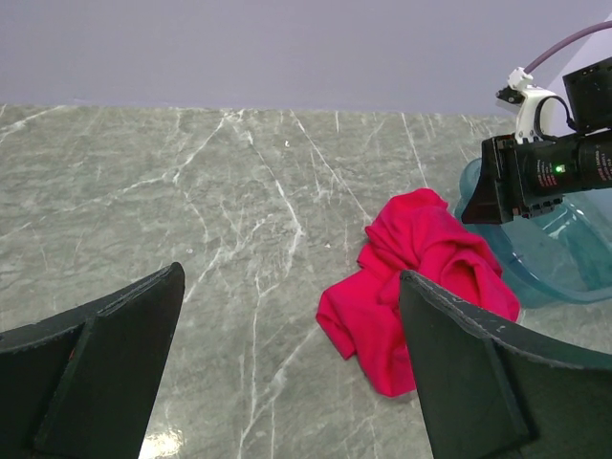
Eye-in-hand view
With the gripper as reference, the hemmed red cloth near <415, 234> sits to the right.
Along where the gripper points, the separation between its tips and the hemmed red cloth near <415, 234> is 20 centimeters.
